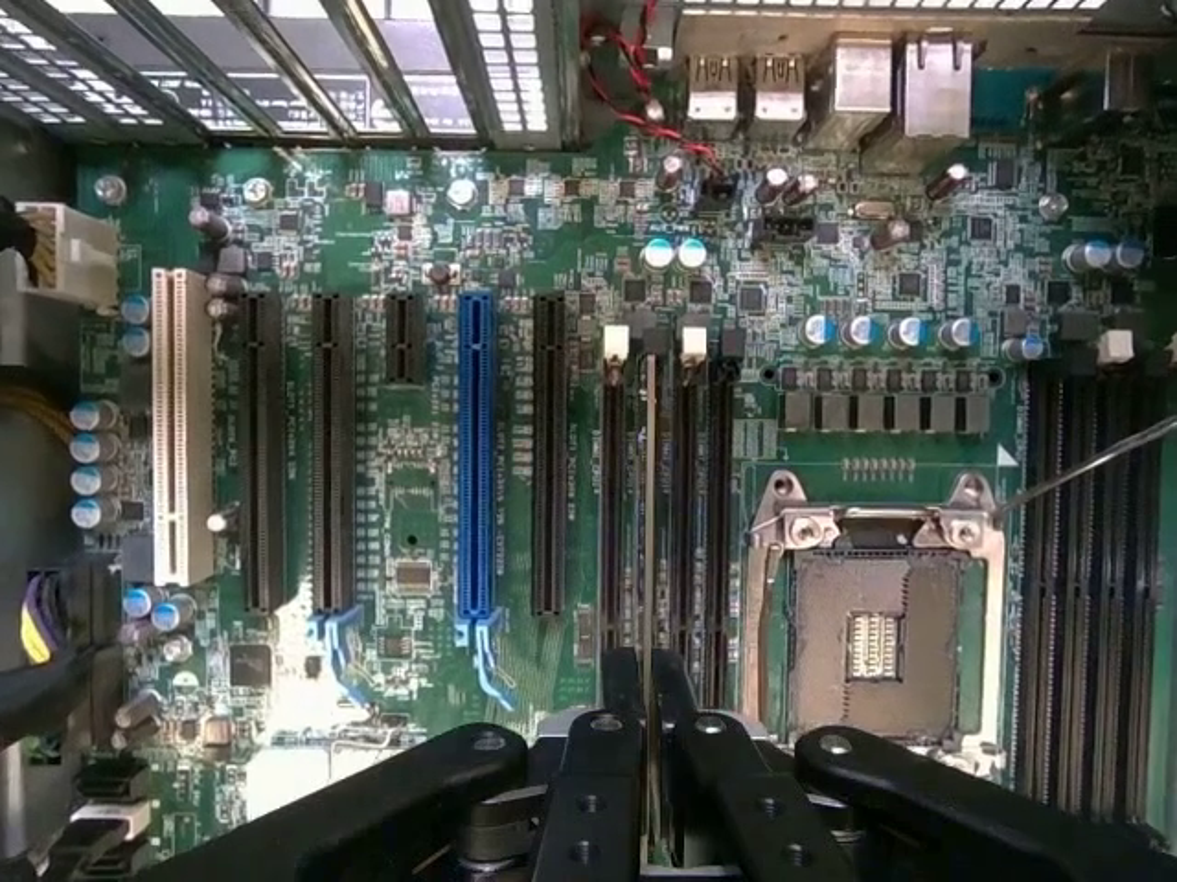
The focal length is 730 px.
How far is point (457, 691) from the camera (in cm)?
21.2
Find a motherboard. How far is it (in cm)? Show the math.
Position in the image: (480, 421)
Edges: (87, 505), (1143, 417)
Size in the image = √((1143 - 87)² + (505 - 417)²) = 1060 px
True size ≈ 30.2 cm
Distance from the camera = focal length · true size / size in the image = 730 · 30.2 / 1060 = 20.8 cm
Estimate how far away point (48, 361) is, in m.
0.200
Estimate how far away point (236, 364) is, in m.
0.206
